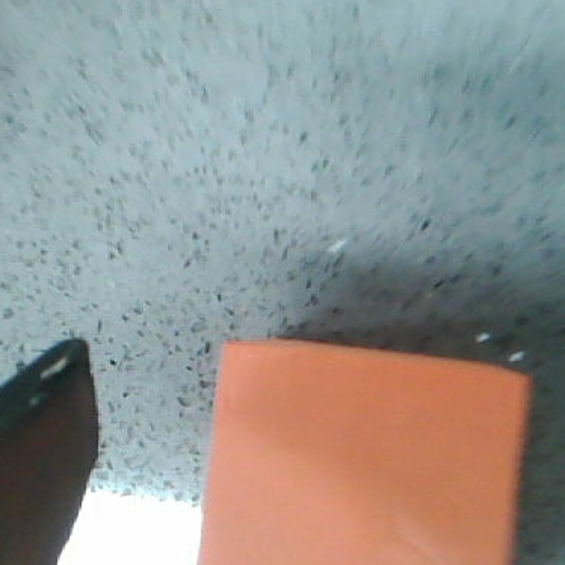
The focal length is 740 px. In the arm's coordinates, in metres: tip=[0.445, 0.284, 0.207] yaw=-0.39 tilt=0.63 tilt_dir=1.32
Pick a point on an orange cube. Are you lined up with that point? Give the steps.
Orange cube: at (360, 456)
Spot straight below the gripper: (372, 389)
Offset right in the image ≈ -0.003 m
Offset up in the image ≈ -0.012 m
Image right, in the arm's axes = (cos(yaw), sin(yaw)) = (cos(-0.39), sin(-0.39)) = (0.925, -0.380)
Image up, in the arm's axes = (-sin(yaw), cos(yaw)) = (0.380, 0.925)
Move = offset right × image right + offset up × image up = -0.003 × (0.925, -0.380) + (-0.012) × (0.380, 0.925) = (-0.007, -0.010) m
New position = tip + move = (0.445, 0.284) + (-0.007, -0.010) = (0.438, 0.274) m
Length of the move = √((-0.007)² + (-0.010)²) = 0.012 m
Lined up (within 0.02 m)? 0.012 < 0.02, so yes
